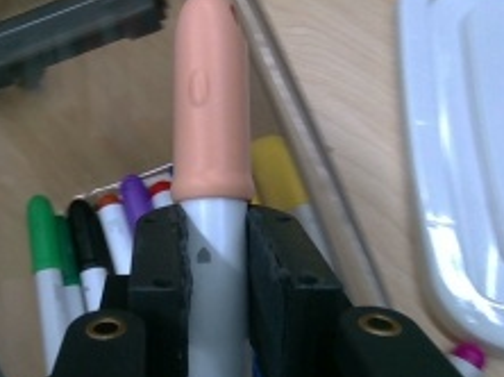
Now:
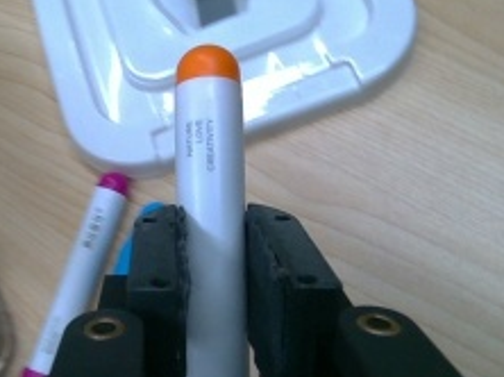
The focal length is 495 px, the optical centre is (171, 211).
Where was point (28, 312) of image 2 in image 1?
out of view
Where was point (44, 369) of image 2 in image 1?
out of view
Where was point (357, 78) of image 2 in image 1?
out of view
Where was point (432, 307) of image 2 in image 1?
out of view
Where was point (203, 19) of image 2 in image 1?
out of view
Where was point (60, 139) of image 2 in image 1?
[408, 280]
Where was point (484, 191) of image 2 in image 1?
out of view
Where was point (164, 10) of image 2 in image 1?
out of view
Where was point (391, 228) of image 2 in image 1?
out of view
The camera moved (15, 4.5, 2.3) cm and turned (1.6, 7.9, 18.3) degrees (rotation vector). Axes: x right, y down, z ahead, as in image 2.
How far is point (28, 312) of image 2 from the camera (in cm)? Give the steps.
Match in image 1: out of view, so can't triangulate
Depth by eye ≈ 22.3 cm
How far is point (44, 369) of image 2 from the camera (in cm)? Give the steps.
Match in image 1: out of view, so can't triangulate
Depth by eye ≈ 19.7 cm
